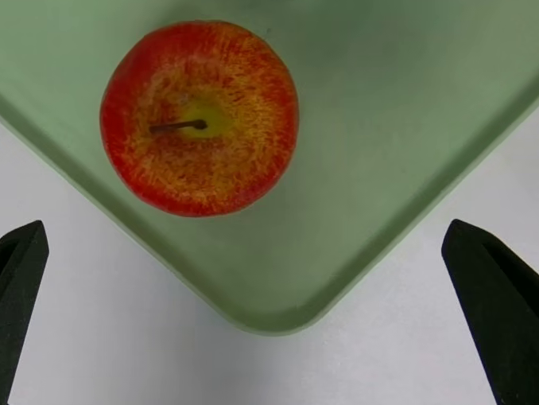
Q1. Poking the green tray seen at (426, 52) so it moves away from the image's vertical centre line: right or left side?
A1. Left

Q2. If the camera turned away from the green tray seen at (426, 52) by mistake, from which edge of the view would the green tray seen at (426, 52) leave, right or left?
A2. Right

